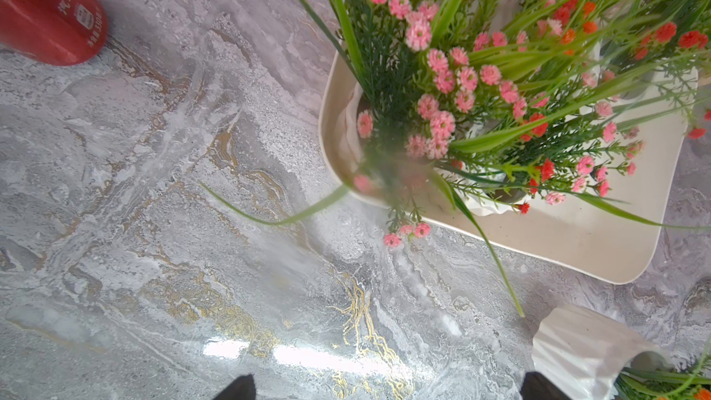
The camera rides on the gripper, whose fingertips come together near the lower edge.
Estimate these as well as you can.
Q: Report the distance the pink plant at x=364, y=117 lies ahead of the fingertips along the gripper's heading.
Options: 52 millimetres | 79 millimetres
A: 79 millimetres
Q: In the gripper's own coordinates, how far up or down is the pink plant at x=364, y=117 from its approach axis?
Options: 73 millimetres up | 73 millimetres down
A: 73 millimetres up
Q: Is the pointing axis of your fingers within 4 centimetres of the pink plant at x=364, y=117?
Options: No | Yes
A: No
